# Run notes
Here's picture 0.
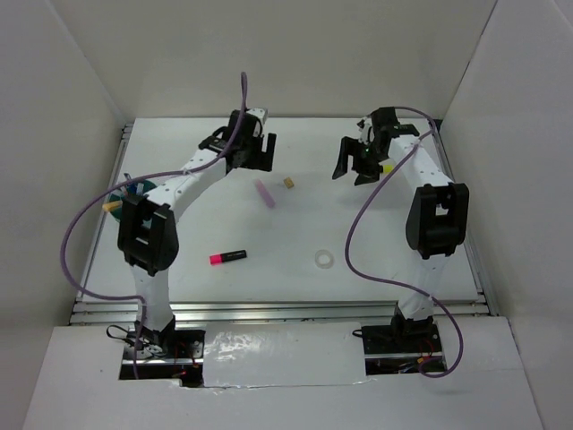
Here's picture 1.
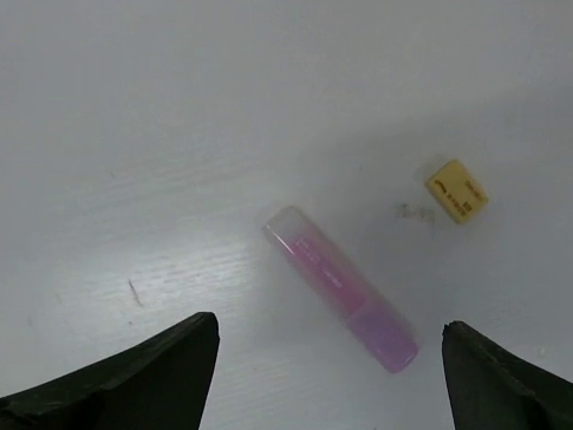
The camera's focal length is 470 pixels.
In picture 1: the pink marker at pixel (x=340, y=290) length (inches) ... 4.9
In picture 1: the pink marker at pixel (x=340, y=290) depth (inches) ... 11.3
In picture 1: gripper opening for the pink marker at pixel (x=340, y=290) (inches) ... 1.1
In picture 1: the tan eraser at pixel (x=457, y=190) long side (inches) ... 1.4
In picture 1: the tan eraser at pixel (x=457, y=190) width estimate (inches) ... 1.0
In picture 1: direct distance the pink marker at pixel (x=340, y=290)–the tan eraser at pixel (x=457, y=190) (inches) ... 3.6
